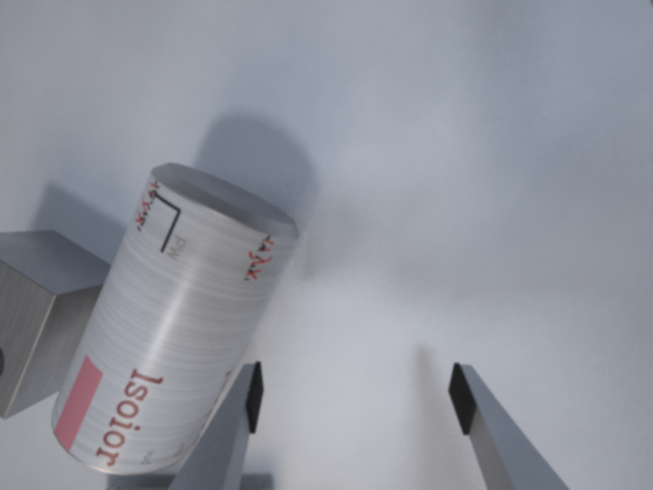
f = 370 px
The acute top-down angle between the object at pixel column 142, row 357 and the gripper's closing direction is 63°.
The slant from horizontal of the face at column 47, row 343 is 90°.
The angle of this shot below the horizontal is 79°.
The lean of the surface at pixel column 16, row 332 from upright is 90°.
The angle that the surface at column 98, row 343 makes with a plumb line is 69°.
